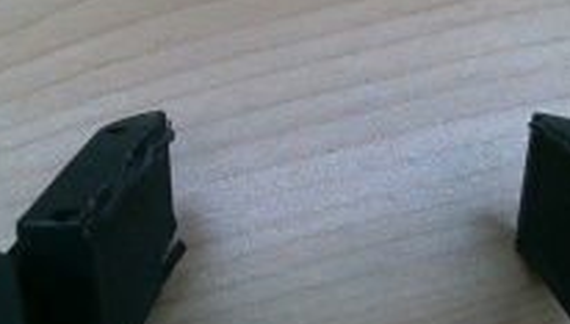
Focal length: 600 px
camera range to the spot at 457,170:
15 cm
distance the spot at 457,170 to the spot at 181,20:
8 cm
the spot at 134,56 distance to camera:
15 cm
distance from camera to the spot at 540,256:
11 cm
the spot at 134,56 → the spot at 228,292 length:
6 cm
